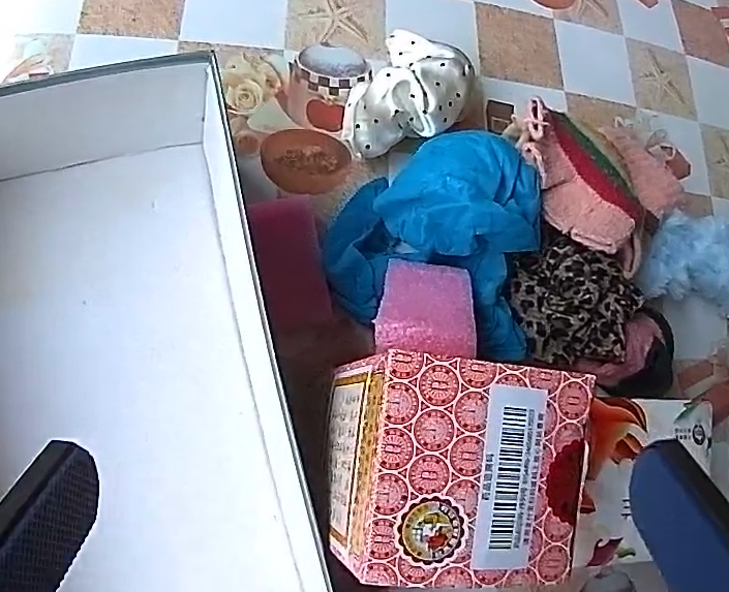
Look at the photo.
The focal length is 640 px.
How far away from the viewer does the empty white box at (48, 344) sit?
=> roughly 30.2 cm
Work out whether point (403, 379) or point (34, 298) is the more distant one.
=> point (34, 298)
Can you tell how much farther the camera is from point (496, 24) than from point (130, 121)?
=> roughly 11.5 cm
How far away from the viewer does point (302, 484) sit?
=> roughly 23.7 cm
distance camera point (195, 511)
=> roughly 30.8 cm
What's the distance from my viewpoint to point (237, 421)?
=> roughly 32.1 cm
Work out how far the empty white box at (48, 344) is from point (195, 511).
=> roughly 11.6 cm
